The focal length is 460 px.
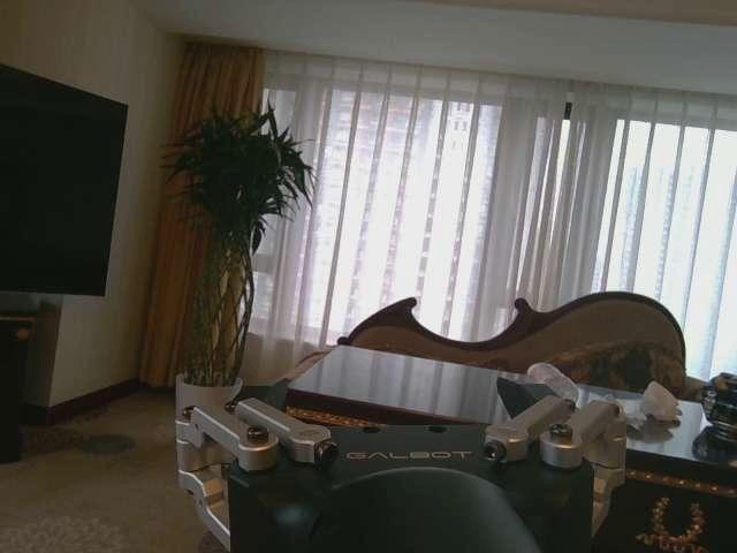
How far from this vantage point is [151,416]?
258.7cm

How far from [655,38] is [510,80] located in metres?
0.900

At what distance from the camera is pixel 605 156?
2.824 m

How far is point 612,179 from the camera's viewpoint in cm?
281.8

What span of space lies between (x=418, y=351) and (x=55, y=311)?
6.008 feet

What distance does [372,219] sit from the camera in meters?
2.936

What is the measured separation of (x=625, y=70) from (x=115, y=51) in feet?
8.910

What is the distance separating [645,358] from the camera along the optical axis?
6.394 feet

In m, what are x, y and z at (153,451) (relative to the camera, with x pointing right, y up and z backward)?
(-1.054, -0.821, -2.188)

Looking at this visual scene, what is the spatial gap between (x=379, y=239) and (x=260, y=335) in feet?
3.354

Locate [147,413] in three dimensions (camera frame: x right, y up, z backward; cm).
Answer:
(-130.2, -76.5, -263.5)

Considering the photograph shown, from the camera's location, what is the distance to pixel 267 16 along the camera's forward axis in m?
2.373

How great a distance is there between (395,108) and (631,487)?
2695mm

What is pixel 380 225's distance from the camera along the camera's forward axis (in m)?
2.931

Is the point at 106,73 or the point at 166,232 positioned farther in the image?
the point at 166,232

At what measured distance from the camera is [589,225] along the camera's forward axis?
2.834 m

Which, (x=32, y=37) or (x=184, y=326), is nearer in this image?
(x=32, y=37)

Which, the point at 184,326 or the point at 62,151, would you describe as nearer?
the point at 62,151

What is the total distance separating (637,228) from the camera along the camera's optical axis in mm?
2794

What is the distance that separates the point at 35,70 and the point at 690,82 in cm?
340.8

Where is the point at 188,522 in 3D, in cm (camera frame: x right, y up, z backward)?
(-67.9, -89.5, -167.5)
